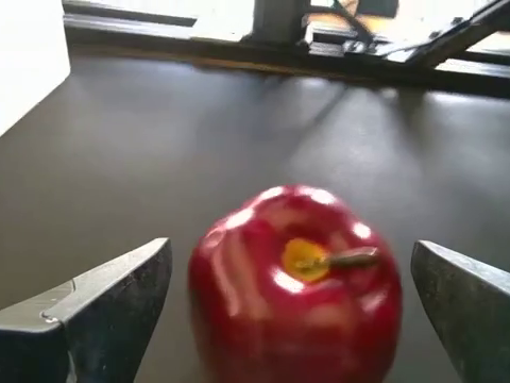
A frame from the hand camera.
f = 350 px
How far from the tips of my gripper is the apple @ (296, 310)?
A: 1.2 cm
B: 2.3 cm
Answer: B
